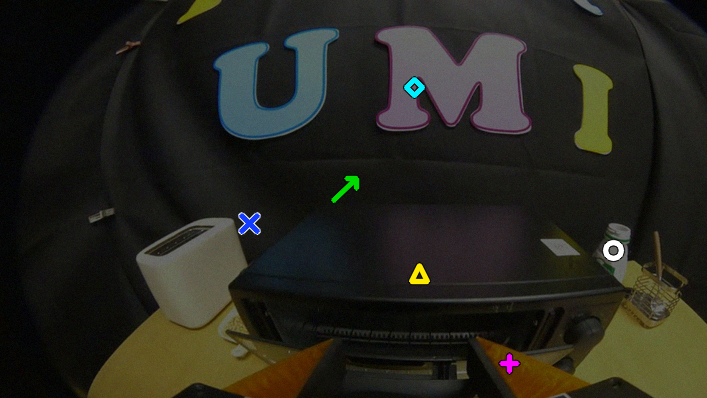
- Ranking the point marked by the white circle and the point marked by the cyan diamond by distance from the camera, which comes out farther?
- the point marked by the cyan diamond
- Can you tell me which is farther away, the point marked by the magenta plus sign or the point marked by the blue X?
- the point marked by the blue X
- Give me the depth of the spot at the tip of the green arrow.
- about 23.2 inches
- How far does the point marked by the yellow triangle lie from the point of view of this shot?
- about 7.1 inches
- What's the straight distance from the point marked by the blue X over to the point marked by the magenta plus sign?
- about 25.5 inches
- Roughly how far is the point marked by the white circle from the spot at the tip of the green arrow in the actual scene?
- about 19.9 inches
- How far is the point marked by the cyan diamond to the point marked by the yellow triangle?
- about 19.6 inches
